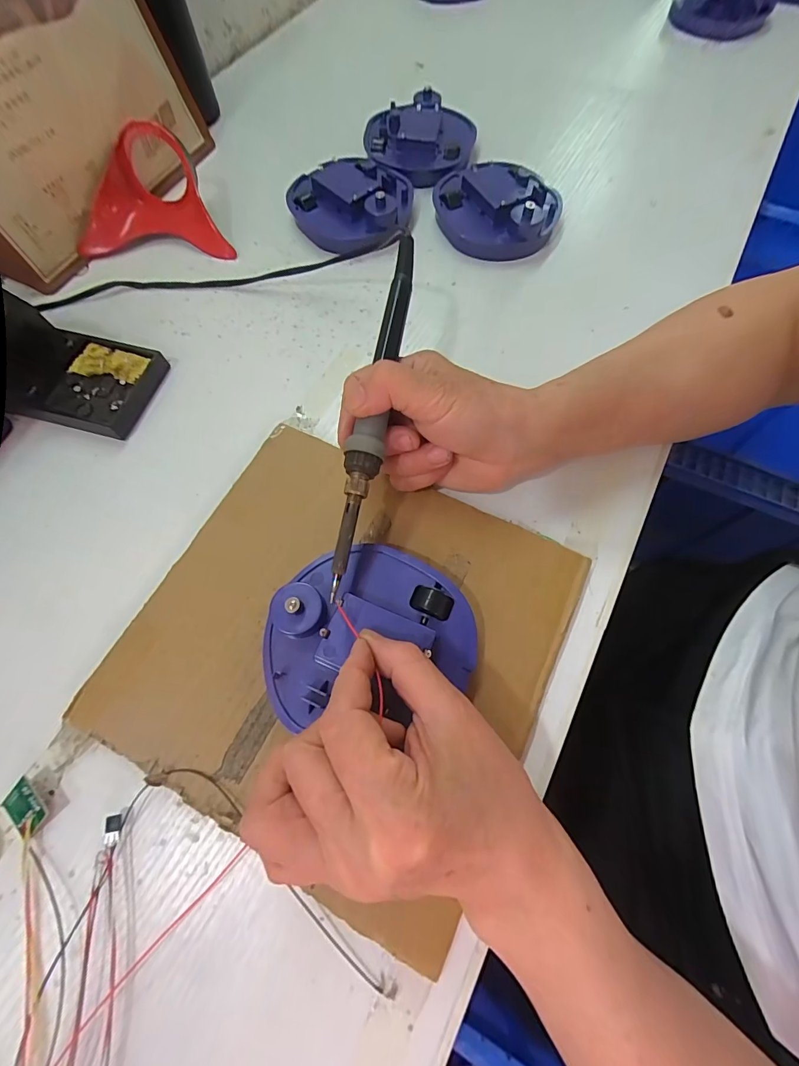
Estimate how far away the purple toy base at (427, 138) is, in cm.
39.9
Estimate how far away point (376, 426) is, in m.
0.222
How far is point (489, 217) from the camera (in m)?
0.350
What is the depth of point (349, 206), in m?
0.353
